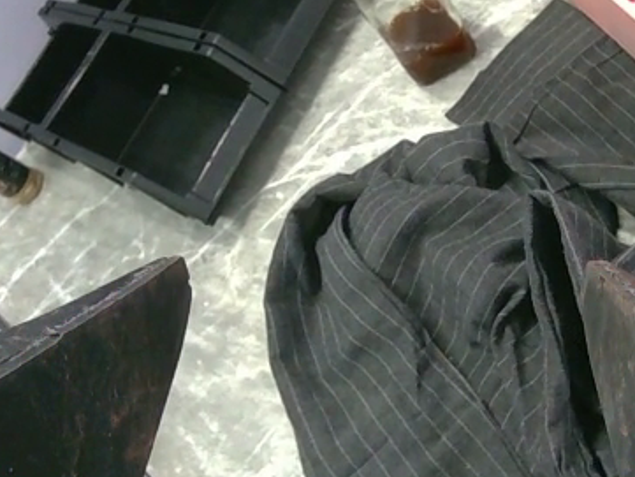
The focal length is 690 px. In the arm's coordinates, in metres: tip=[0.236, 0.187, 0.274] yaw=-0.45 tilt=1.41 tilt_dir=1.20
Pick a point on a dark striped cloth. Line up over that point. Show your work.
Dark striped cloth: pixel (430, 356)
Where the gripper would land: (627, 454)
Offset right in the picture ≈ -0.095 m
Offset up in the picture ≈ 0.054 m
Picture right, in the arm's axes = (cos(yaw), sin(yaw)) = (cos(-0.45), sin(-0.45)) = (0.900, -0.435)
Picture up, in the arm's axes = (-sin(yaw), cos(yaw)) = (0.435, 0.900)
Move = offset right × picture right + offset up × picture up = -0.095 × (0.900, -0.435) + 0.054 × (0.435, 0.900) = (-0.062, 0.090) m
Target = tip + move = (0.236, 0.187) + (-0.062, 0.090) = (0.174, 0.277) m
Length of the move = √((-0.062)² + 0.090²) = 0.109 m
Already lined up (within 0.02 m)? 0.109 ≥ 0.02, so no
